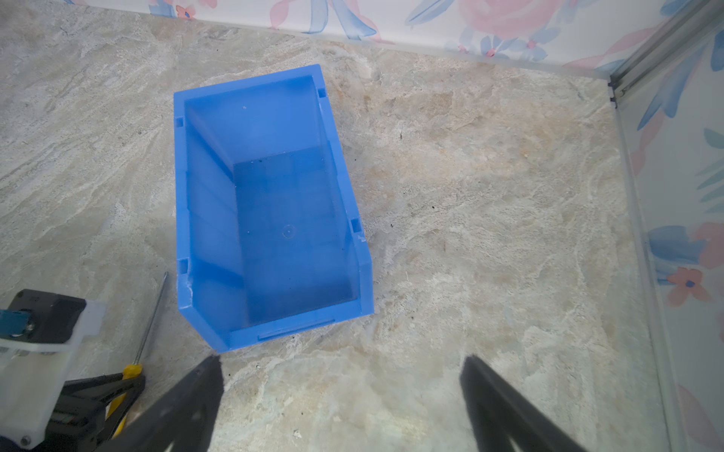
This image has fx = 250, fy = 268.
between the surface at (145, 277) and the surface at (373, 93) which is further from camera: surface at (373, 93)
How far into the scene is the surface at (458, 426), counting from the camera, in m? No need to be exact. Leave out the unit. 0.26
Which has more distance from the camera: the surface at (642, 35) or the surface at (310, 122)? surface at (642, 35)
